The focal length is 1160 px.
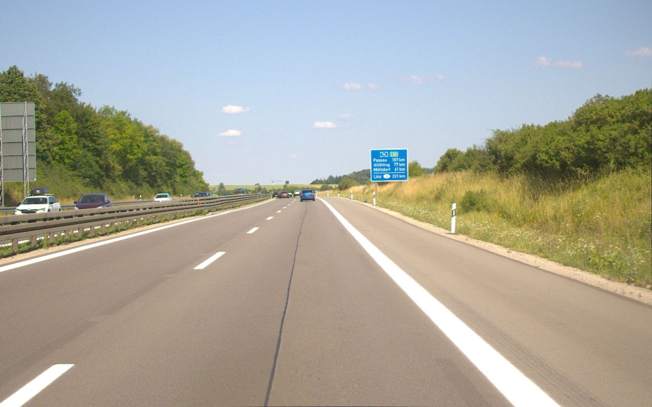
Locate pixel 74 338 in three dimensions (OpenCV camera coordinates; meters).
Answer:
(-2.48, 1.38, 11.59)

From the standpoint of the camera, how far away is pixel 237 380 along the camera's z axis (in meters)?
9.14

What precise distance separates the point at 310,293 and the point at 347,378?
7386mm

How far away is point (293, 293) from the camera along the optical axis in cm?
1662

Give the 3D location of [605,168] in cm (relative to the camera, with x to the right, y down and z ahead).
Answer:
(963, -104, 3976)

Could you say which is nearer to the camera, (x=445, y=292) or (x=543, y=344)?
(x=543, y=344)

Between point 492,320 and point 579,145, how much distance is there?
29200 millimetres

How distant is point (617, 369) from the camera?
32.3ft

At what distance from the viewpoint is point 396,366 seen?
995 centimetres

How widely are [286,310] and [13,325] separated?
3.32 metres

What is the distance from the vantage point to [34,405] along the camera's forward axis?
805cm

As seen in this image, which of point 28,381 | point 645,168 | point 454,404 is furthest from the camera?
point 645,168

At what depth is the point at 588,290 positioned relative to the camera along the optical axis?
17.5 meters

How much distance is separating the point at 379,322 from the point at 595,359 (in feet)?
10.5

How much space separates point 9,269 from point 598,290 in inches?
414

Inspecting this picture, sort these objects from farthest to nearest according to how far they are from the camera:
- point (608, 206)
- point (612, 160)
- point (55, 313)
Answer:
point (612, 160)
point (608, 206)
point (55, 313)

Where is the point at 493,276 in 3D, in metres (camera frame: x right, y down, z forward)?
(2.92, 1.31, 19.99)

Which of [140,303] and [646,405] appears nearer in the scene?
[646,405]

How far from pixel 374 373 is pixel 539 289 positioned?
845cm

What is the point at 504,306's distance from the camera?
589 inches

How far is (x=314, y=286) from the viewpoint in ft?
58.2

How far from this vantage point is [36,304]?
49.3 feet
